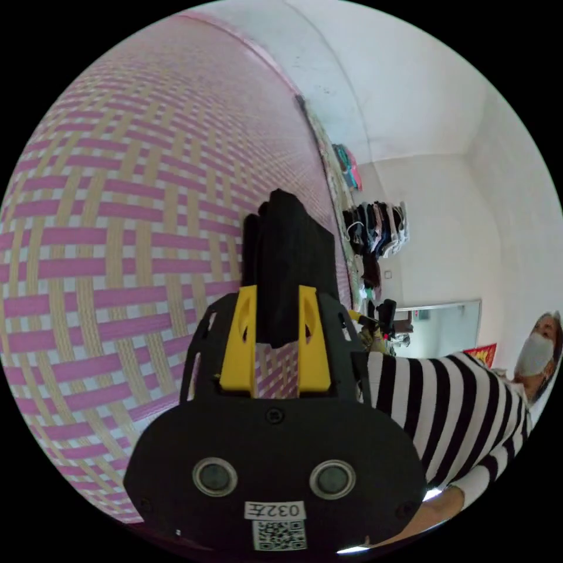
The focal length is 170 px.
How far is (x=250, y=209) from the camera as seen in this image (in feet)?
1.028

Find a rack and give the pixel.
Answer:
(375, 234)

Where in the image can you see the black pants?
(287, 246)
